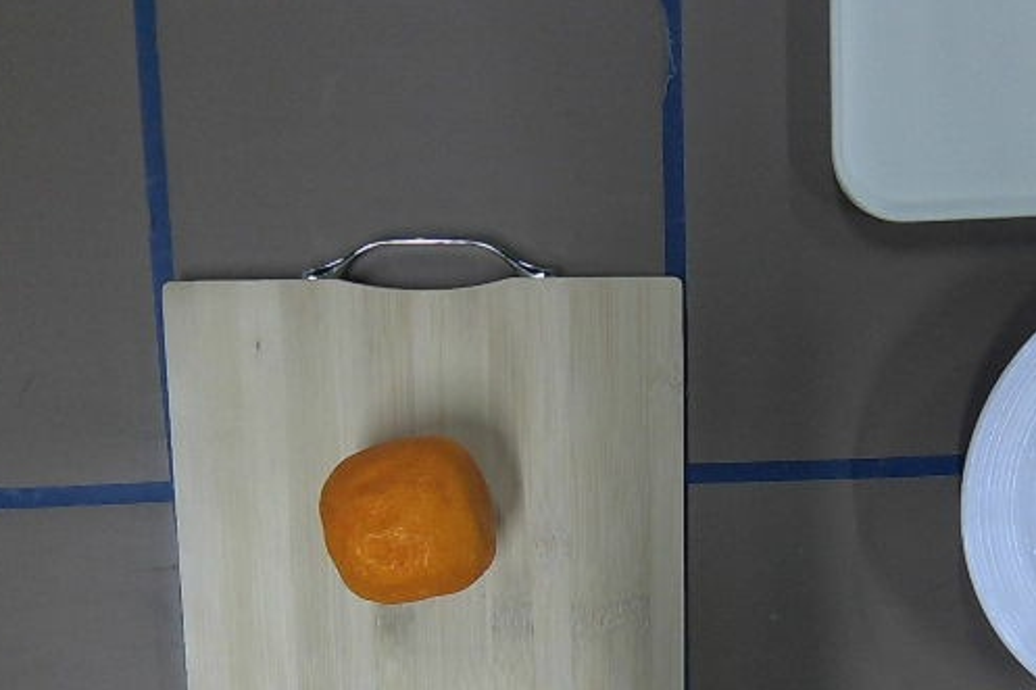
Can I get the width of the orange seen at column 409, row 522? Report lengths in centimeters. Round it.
About 7 centimeters.
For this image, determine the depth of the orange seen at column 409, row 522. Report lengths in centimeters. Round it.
About 41 centimeters.
